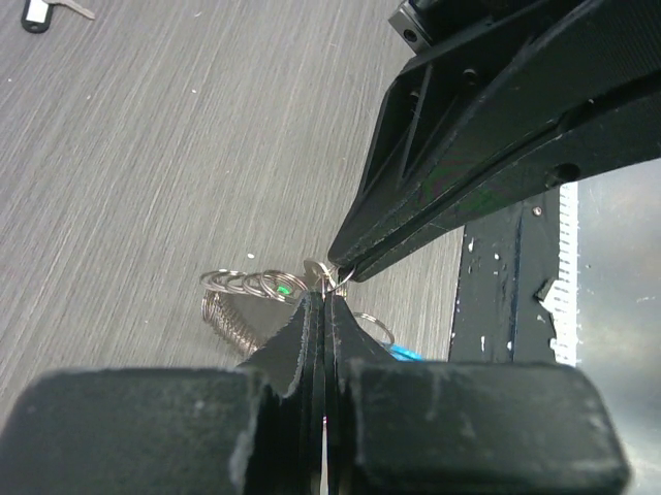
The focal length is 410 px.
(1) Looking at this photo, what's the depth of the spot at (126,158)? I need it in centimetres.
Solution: 34.8
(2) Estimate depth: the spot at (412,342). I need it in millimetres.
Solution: 353
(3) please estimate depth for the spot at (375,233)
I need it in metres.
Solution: 0.141
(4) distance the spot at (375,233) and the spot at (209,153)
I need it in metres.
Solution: 0.271
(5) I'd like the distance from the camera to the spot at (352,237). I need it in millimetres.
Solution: 149
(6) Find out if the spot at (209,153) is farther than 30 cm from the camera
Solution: yep
